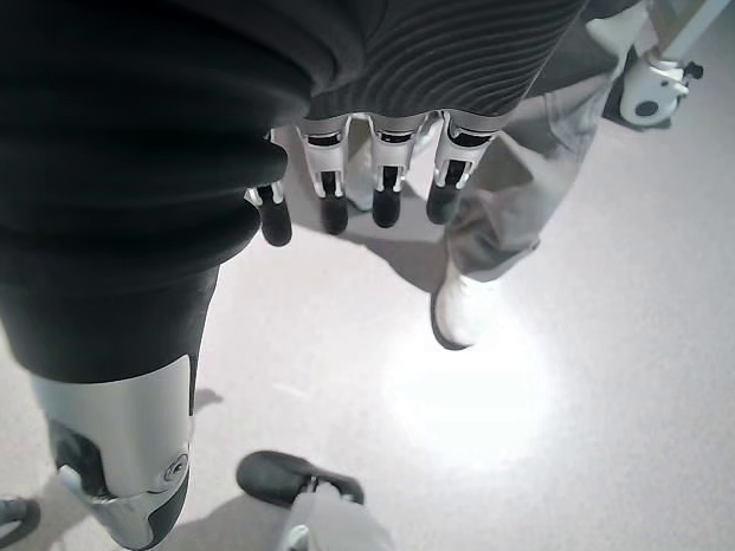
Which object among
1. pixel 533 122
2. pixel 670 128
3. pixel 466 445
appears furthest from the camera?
pixel 670 128

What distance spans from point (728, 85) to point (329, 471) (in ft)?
3.667

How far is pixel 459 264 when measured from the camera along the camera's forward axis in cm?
54.5

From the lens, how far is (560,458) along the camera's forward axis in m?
0.525

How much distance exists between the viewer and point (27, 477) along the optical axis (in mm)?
495

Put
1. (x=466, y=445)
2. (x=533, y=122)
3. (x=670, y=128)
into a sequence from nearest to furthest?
1. (x=533, y=122)
2. (x=466, y=445)
3. (x=670, y=128)

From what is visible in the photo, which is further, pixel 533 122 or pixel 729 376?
pixel 729 376

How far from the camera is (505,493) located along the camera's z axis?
0.511 m

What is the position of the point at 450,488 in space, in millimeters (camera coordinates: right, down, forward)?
(115, 301, 511)

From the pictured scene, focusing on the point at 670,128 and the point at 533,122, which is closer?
the point at 533,122

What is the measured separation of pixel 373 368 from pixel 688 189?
674 mm

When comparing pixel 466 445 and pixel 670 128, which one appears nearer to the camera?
pixel 466 445

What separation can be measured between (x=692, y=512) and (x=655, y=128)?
67.4 centimetres

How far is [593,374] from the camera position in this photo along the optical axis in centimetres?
56.3

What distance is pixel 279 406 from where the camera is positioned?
541mm

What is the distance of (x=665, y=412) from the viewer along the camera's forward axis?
55.0cm

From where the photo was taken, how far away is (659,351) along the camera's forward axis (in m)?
0.579

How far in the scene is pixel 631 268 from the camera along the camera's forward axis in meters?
0.624

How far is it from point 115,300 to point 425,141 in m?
0.665

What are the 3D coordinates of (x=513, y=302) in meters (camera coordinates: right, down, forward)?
(0.234, 0.044, 0.593)

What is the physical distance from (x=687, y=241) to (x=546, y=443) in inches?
17.57

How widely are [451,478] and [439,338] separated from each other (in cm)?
19.6

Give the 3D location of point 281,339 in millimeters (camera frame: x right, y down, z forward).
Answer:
(-138, 103, 571)
